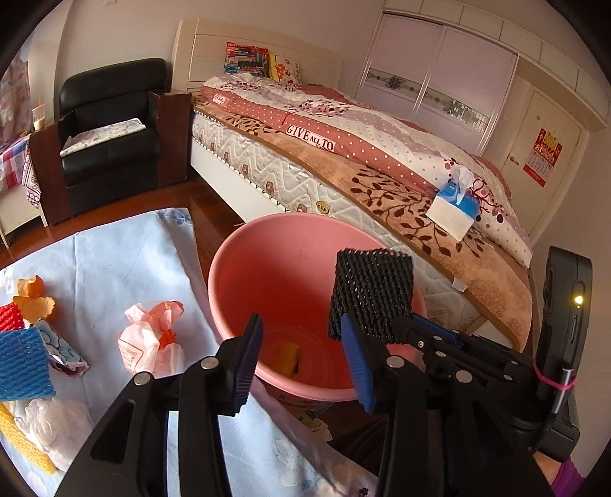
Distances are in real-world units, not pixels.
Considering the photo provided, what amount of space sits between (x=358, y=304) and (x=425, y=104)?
2891mm

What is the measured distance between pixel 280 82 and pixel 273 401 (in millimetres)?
2067

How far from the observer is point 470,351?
15.1cm

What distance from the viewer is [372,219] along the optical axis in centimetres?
52.9

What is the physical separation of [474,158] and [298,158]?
0.703 metres

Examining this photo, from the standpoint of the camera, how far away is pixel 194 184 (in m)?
1.244

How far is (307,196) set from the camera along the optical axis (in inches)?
25.50

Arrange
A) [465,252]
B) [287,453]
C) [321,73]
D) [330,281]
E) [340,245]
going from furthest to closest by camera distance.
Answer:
[321,73] → [465,252] → [330,281] → [340,245] → [287,453]

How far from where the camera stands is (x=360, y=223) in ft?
1.818

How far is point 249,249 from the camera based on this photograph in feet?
0.884

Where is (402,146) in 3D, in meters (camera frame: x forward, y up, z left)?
(0.520, 0.291, -0.253)

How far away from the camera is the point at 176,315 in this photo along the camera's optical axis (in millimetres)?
173

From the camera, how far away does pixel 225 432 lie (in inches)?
5.38

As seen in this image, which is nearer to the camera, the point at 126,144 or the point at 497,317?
the point at 497,317

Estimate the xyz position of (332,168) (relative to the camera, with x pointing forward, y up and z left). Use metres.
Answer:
(0.562, 0.232, -0.072)

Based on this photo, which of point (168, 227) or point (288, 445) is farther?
point (168, 227)

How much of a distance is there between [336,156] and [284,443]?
621 mm

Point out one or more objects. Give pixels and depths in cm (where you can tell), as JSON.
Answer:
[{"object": "wardrobe", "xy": [439, 69]}, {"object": "yellow scrap", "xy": [290, 356], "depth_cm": 35.0}, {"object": "black foam net", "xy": [372, 294]}, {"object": "blue foam net", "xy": [21, 367]}, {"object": "red foam net", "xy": [10, 317]}, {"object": "pink bucket", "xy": [237, 268], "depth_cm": 25.5}]
